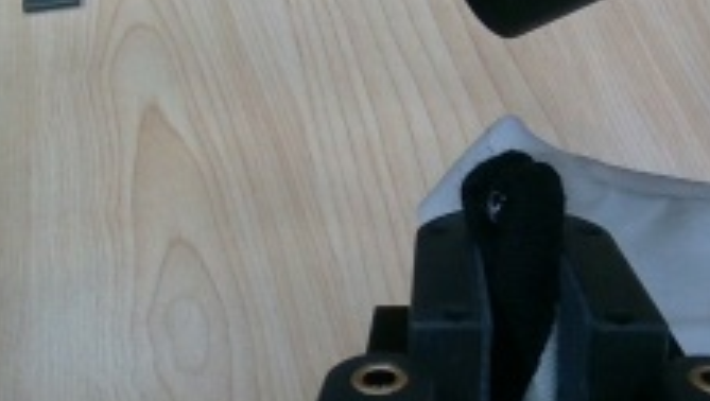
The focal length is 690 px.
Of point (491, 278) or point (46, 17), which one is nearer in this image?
point (491, 278)

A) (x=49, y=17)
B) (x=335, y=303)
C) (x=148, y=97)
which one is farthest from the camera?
(x=49, y=17)

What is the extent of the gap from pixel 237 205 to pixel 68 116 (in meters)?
0.074

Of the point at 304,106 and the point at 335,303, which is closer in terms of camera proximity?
the point at 335,303

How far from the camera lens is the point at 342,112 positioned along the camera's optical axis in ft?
0.820

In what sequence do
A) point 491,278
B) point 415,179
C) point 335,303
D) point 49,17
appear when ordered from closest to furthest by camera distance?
point 491,278
point 335,303
point 415,179
point 49,17

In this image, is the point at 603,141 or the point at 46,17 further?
the point at 46,17

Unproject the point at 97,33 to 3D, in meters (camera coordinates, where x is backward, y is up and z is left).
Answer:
(-0.279, 0.063, 0.097)

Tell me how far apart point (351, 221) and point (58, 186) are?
0.098 meters

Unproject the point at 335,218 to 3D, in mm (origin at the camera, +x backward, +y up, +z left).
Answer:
(-227, -6, 5)

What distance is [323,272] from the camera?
0.217 m

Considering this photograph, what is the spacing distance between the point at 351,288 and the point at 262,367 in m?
0.035

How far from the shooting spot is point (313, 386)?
19.7 cm

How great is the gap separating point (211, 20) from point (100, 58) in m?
0.043

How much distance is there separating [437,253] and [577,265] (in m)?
0.018

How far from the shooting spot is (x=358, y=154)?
24.0 centimetres

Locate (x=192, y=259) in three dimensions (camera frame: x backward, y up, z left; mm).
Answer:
(-223, -19, 50)

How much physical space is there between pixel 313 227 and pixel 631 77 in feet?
0.431

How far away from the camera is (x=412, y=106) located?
0.819 ft

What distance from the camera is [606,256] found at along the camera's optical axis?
0.286ft

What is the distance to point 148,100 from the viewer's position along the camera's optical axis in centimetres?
25.9

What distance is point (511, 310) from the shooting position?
8.9cm

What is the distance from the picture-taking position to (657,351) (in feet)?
0.231
